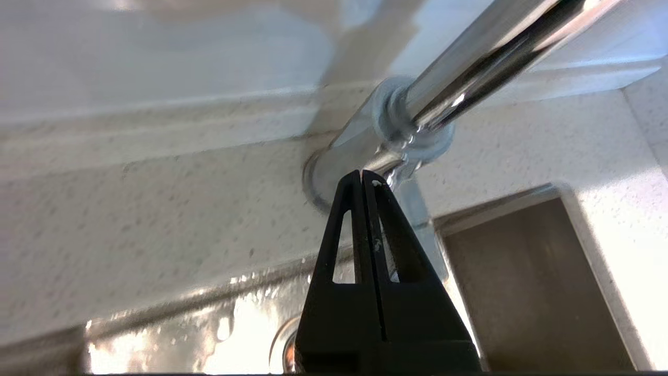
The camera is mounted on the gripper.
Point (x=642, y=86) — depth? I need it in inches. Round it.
Close to 15 inches.

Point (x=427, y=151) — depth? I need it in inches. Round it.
Close to 6 inches.

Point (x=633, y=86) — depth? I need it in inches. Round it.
Close to 15 inches.

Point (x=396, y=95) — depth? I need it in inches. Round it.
Close to 6 inches.

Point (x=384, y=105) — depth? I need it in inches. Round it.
Close to 6 inches.

